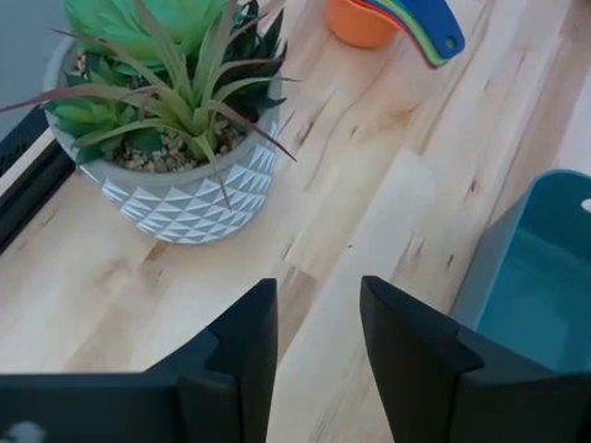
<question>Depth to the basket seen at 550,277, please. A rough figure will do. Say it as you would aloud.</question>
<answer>fourteen inches</answer>
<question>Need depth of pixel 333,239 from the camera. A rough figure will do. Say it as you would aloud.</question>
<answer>thirteen inches</answer>
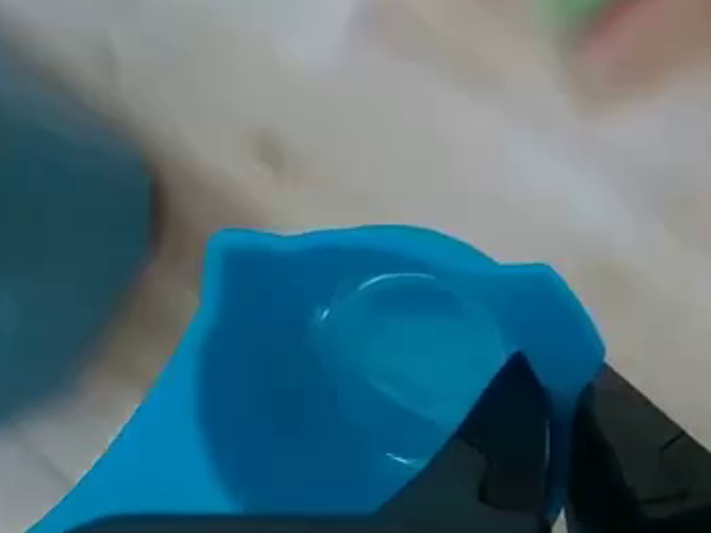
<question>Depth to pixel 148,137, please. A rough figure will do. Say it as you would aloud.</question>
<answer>ten inches</answer>
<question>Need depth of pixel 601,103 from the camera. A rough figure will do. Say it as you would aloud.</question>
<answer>eight inches</answer>
